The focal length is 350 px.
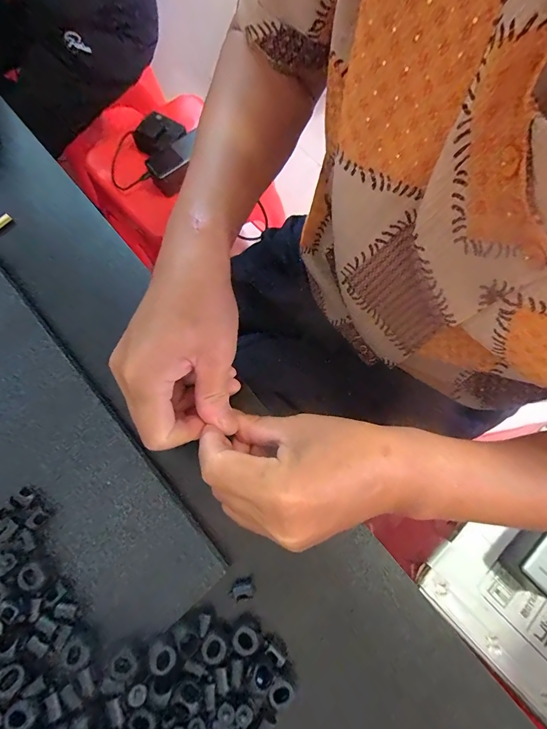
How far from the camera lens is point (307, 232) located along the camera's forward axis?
1.267 ft

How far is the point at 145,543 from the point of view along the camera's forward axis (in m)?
0.22

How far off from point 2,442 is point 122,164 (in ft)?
2.17

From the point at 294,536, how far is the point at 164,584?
0.318 feet

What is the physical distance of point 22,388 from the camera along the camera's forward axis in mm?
258

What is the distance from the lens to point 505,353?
22.2 cm

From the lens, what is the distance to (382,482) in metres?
0.20

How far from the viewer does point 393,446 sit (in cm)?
20.0

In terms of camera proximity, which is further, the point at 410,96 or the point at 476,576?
the point at 476,576

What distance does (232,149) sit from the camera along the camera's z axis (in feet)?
0.81

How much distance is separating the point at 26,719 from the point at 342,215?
353 mm

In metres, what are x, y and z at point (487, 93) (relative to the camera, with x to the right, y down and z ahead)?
(0.092, -0.116, 0.151)

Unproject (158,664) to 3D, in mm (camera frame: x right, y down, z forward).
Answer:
(-64, 167, 195)

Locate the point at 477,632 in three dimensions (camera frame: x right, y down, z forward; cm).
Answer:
(27.0, 35.7, 46.5)

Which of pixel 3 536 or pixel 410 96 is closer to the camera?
pixel 410 96

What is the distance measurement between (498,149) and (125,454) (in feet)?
0.90

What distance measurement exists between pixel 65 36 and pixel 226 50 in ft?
2.08

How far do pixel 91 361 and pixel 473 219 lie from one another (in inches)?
10.74

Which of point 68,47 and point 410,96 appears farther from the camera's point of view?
point 68,47

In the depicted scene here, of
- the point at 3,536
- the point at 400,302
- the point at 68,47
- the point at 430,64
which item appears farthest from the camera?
the point at 68,47

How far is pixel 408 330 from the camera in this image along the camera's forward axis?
297 millimetres

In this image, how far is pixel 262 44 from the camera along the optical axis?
0.817 feet

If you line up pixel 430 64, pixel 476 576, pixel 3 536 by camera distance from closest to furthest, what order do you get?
1. pixel 430 64
2. pixel 3 536
3. pixel 476 576
